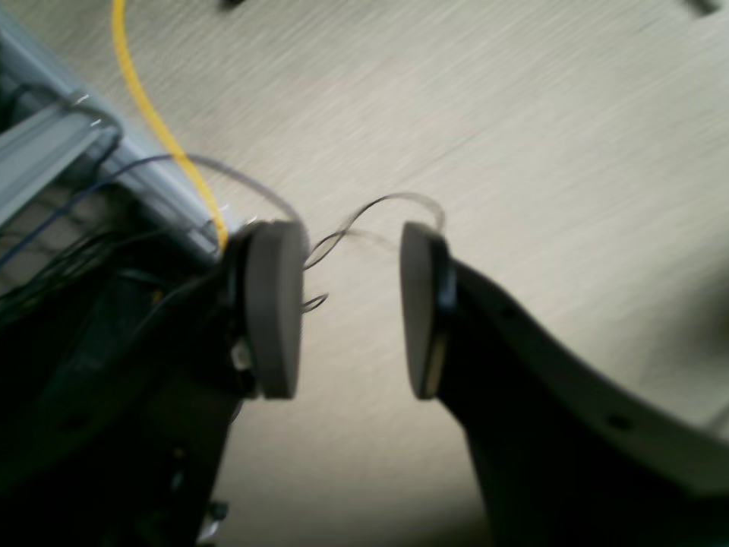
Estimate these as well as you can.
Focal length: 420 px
Measured from the camera, the spot at pixel column 603, row 71 is 0.63 m away.
The segment joining the spot at pixel column 684, row 74 and the spot at pixel column 526, row 27 has a length of 0.28 m.
The spot at pixel column 611, row 110 sits 0.66 m from the camera.
From where the picture was taken, the spot at pixel column 246, row 59 is about 0.55 m away.
The distance between the camera and the spot at pixel column 684, row 74 comes out to 0.65 m.
The camera is separated from the spot at pixel column 367, row 273 by 0.81 m.
For the spot at pixel column 526, row 27 versus the spot at pixel column 385, row 200, the deeper object is the spot at pixel column 385, row 200.
